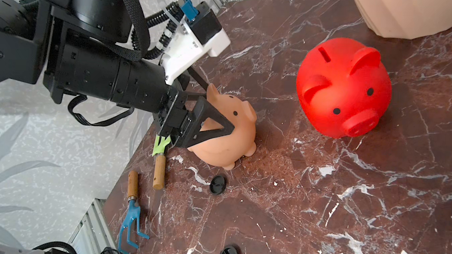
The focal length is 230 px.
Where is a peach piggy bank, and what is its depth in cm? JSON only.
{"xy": [219, 151], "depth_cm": 35.4}
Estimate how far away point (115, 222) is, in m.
0.57
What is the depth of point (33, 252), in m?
0.37
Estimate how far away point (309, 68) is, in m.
0.27
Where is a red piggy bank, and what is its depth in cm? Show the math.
Pixel: (344, 88)
Edge pixels: (325, 41), (362, 134)
Size in pixels = sqrt((362 - 325)^2 + (134 - 41)^2) = 100 px
Real size: about 11.2 cm
Distance = focal length * real size / size in pixels = 230 * 11.2 / 100 = 25.8 cm
